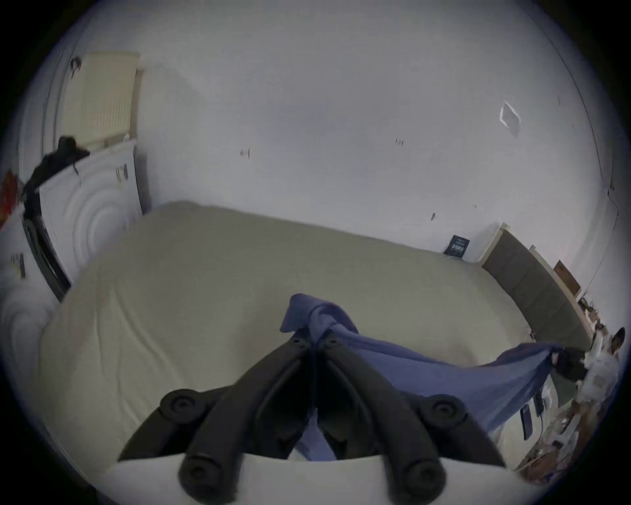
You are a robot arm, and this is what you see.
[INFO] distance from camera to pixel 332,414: 7.1 centimetres
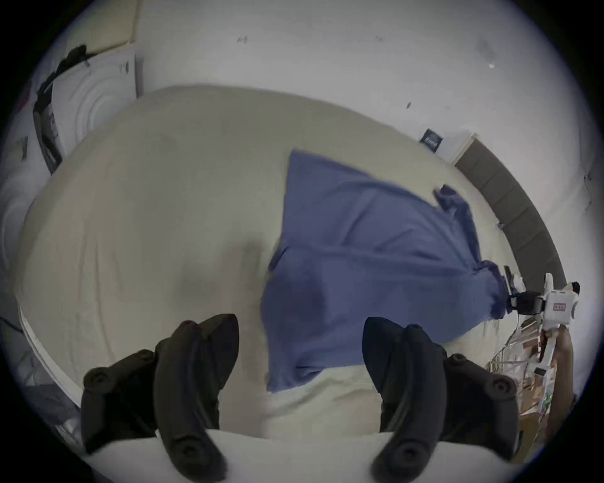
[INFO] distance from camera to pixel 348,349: 17.2 centimetres
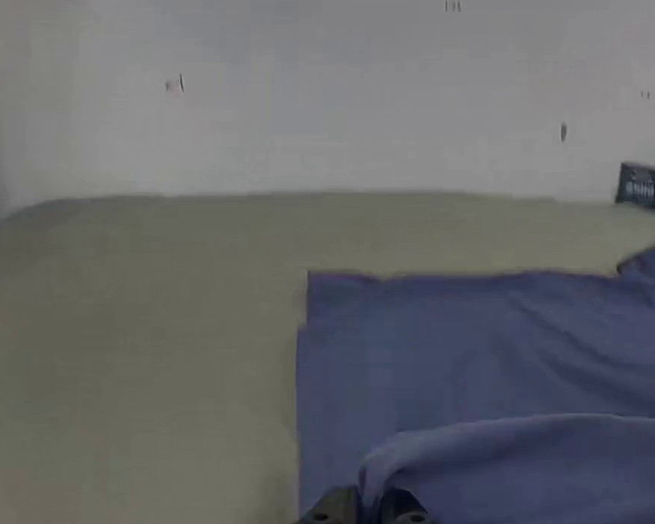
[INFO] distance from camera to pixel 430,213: 80.2 centimetres
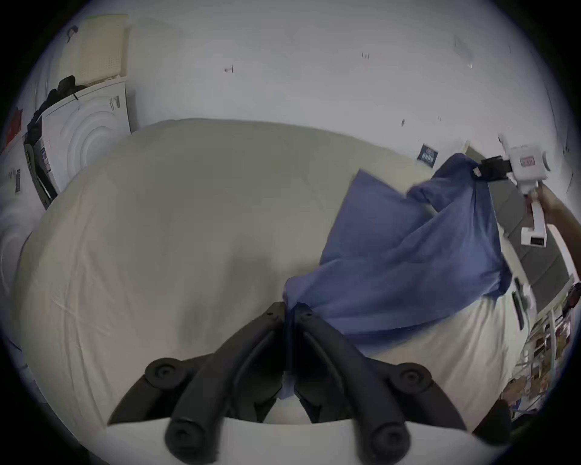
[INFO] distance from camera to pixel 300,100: 68.8 centimetres
